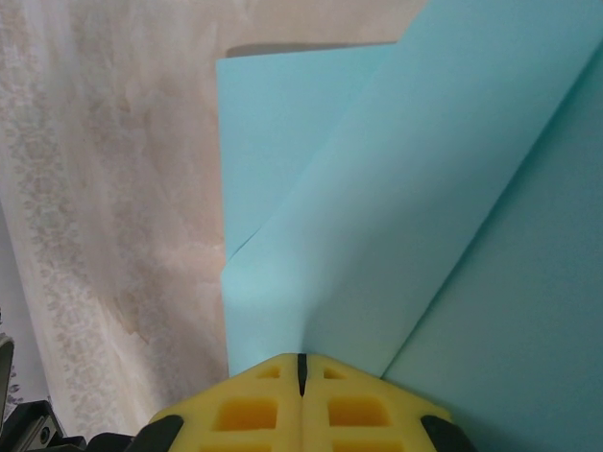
The 3D distance between point (52, 104) and the paper at (398, 188) comes to 24.3 cm.
Between the paper at (398, 188) and point (95, 422), the object deeper in the scene is point (95, 422).
The straight-line distance between point (66, 223) and point (174, 130) is 19.1 cm.
